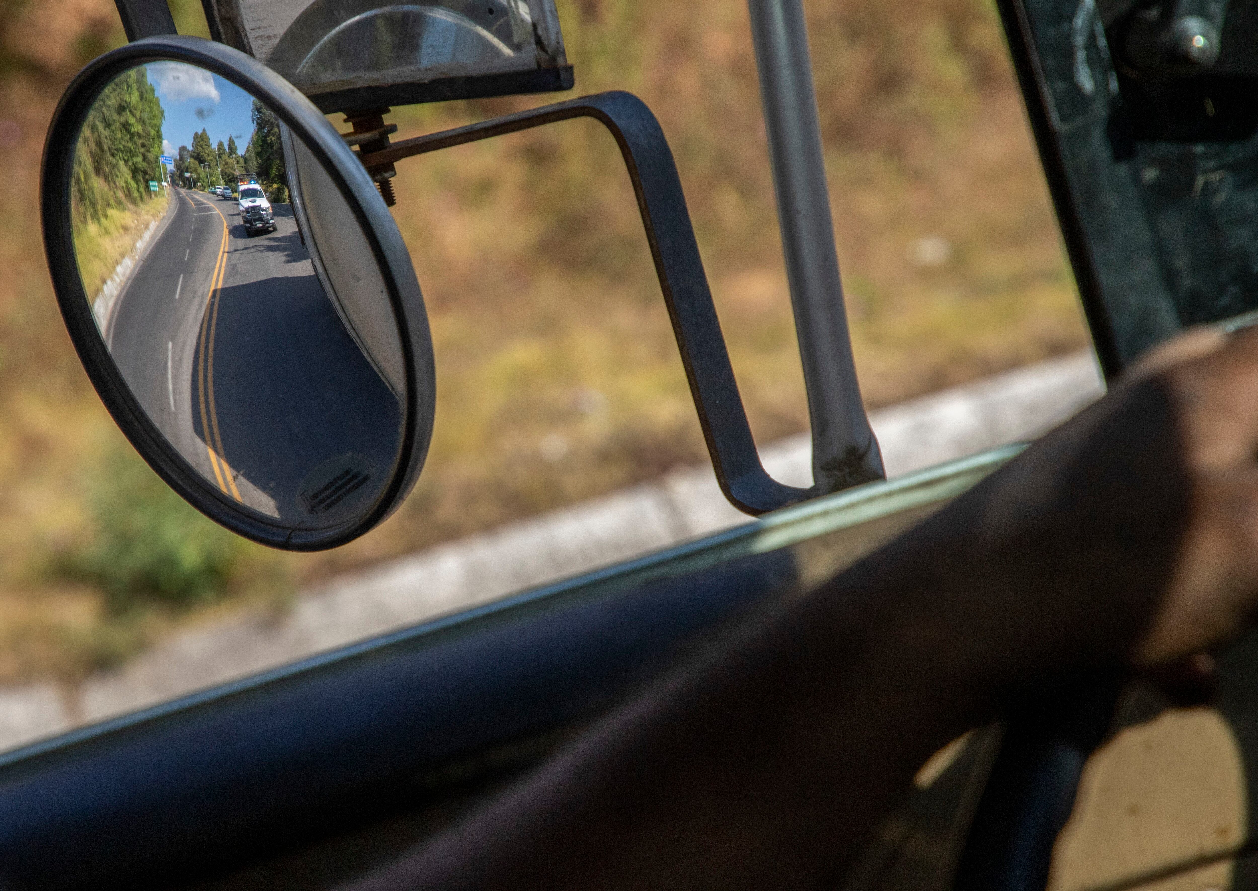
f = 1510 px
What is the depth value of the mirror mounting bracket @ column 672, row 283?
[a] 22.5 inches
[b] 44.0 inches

a

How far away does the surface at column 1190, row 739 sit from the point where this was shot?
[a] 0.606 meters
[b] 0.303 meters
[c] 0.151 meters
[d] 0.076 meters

a

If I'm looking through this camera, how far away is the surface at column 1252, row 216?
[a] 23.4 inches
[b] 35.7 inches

a

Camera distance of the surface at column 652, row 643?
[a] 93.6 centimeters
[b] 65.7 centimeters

b

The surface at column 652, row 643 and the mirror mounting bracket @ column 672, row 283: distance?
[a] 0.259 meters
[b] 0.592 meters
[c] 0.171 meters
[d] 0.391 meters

c

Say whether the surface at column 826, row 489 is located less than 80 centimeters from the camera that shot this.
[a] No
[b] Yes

b

